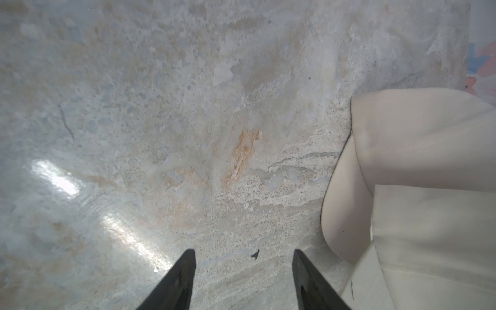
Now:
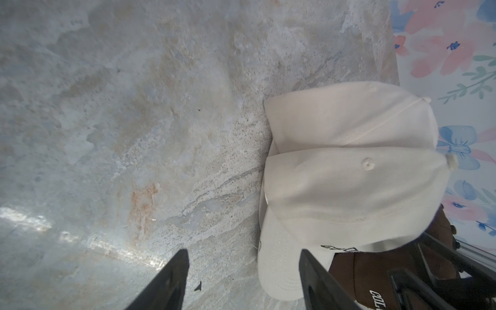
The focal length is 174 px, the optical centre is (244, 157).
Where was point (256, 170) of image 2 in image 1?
[332, 154]
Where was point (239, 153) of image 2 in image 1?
[325, 131]
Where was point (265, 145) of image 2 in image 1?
[346, 134]
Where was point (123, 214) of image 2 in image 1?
[229, 147]
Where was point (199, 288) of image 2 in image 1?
[255, 256]
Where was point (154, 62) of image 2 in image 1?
[293, 25]
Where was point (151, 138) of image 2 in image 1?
[271, 87]
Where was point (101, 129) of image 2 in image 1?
[242, 64]
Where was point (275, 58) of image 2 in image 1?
[373, 56]
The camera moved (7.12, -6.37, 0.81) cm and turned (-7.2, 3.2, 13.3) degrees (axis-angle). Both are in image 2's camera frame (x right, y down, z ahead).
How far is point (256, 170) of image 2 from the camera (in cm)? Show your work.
Same point in image 1: (332, 154)
Lens distortion: small
Corrected for the turn = (332, 154) rotated by (7.2, -3.2, -13.3) degrees = (316, 114)
Shift in x = 316 - 256 = 60 px
Pixels from centre = 316 - 244 = 72 px
Depth = (focal length * move right - pixels from centre * move ahead) / shift = (174 * 7.12 - 72 * 0.81) / 60 = (1238.88 - 58.32) / 60 = 1180.56 / 60 = 19.7 cm
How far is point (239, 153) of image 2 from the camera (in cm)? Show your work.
Same point in image 1: (325, 131)
Lens distortion: small
Corrected for the turn = (325, 131) rotated by (7.2, -3.2, -13.3) degrees = (305, 92)
Shift in x = 305 - 239 = 66 px
Pixels from centre = 305 - 244 = 61 px
Depth = (focal length * move right - pixels from centre * move ahead) / shift = (174 * 7.12 - 61 * 0.81) / 66 = (1238.88 - 49.41) / 66 = 1189.47 / 66 = 18.0 cm
